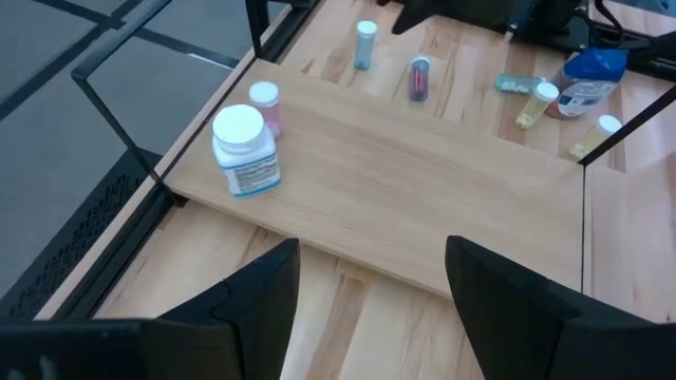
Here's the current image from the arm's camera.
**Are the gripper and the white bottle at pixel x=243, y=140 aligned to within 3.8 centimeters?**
no

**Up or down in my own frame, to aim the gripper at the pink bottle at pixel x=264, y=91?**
For pointing at the pink bottle at pixel x=264, y=91, the required vertical shift in the gripper's frame is up.

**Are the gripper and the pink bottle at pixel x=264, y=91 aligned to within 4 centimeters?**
no

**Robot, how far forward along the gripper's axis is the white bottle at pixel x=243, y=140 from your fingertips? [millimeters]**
About 160 millimeters.

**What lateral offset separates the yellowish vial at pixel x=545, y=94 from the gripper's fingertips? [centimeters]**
About 23.5 centimeters to the right, I think.

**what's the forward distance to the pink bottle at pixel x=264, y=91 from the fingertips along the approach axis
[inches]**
About 9.0 inches along the axis.

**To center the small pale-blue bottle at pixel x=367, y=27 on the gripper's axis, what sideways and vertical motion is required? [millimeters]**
Aligning the claw with the small pale-blue bottle at pixel x=367, y=27 in the gripper frame takes 22 millimeters to the right and 107 millimeters up.

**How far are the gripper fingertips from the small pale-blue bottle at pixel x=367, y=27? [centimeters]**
The fingertips are 41.0 centimeters from the small pale-blue bottle at pixel x=367, y=27.

